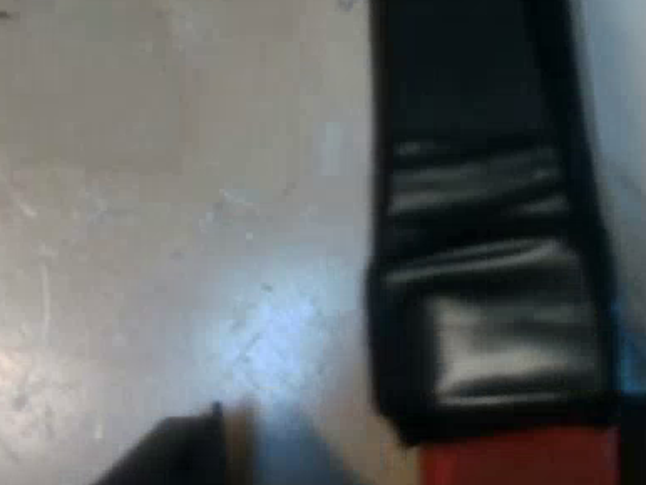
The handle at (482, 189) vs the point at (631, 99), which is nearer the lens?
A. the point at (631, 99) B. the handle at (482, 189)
B.
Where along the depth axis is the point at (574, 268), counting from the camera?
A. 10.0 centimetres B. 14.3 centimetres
A.
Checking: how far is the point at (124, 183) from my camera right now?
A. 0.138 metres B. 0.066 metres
A.
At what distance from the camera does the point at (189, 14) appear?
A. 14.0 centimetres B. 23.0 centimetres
A.
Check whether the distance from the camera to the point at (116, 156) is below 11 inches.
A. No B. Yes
B.
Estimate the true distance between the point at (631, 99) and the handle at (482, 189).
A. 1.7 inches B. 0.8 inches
A.
